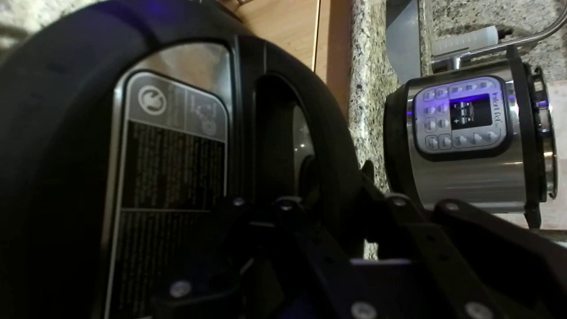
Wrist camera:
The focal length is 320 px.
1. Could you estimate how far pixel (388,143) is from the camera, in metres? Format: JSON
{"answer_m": 0.507}
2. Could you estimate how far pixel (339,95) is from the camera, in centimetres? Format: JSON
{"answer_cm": 51.4}
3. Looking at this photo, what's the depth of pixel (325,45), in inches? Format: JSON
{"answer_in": 22.6}
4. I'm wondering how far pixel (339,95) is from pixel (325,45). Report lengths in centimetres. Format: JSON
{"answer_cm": 11.8}
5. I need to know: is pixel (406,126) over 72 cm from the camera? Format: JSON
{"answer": false}
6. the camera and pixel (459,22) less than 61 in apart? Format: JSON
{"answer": true}
